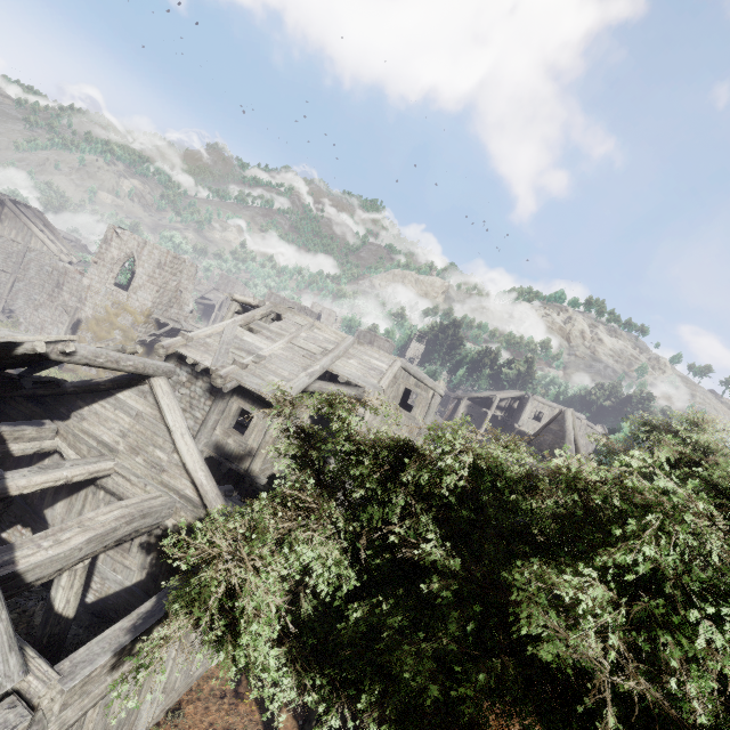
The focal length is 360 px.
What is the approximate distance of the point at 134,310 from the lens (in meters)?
27.4

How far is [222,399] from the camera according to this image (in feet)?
42.7

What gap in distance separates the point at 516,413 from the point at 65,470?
108 feet

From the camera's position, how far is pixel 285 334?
1608 centimetres

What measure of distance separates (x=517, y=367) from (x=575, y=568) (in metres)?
74.7

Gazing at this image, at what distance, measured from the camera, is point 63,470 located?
852cm

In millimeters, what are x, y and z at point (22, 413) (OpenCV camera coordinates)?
(-9985, 1412, 10633)

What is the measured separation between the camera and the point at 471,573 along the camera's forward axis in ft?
14.4

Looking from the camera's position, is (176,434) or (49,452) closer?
(176,434)

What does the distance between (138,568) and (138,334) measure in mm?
22370

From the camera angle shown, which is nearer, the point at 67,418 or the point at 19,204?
the point at 67,418

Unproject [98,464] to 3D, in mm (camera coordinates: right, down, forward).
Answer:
(-6795, 2546, 9312)

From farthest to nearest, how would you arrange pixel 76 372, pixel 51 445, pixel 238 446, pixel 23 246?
pixel 23 246 → pixel 76 372 → pixel 238 446 → pixel 51 445

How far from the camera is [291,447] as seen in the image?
22.0 feet

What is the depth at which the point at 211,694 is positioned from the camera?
8508mm

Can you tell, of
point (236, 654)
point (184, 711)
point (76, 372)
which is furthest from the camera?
point (76, 372)

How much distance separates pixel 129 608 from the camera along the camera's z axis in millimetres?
9844

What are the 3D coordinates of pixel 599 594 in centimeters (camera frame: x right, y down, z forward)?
(193, 189, 301)

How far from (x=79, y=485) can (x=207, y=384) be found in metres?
4.66

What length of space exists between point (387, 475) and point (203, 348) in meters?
10.4

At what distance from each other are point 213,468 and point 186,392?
3.33 metres

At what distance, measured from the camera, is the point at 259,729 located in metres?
7.91
